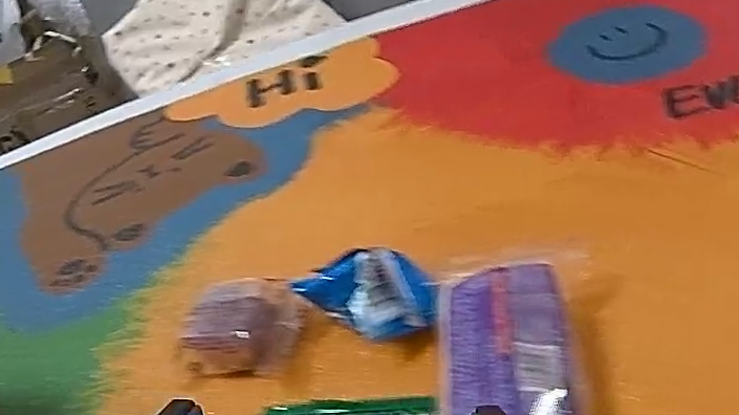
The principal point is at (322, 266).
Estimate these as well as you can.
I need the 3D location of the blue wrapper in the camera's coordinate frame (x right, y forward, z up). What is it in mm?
(16, 301, -24)
